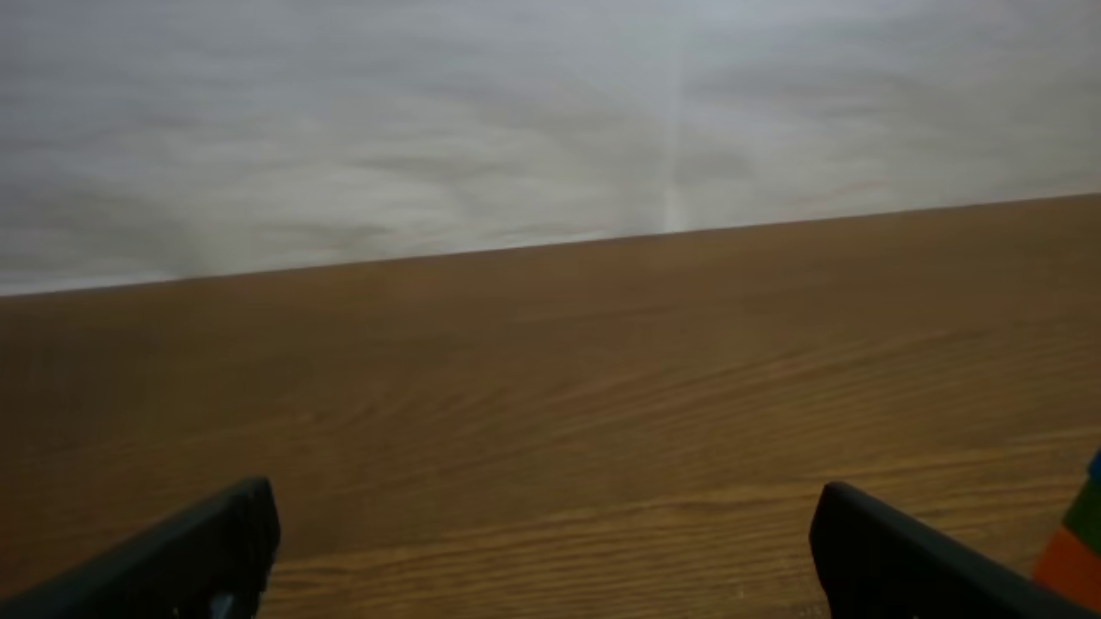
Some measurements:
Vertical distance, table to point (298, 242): 0.03m.
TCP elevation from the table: 0.18m.
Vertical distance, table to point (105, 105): 0.18m.
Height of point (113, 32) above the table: 0.24m.
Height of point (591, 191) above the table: 0.06m.
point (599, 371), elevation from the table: 0.00m.
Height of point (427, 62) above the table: 0.20m.
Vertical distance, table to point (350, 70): 0.20m.
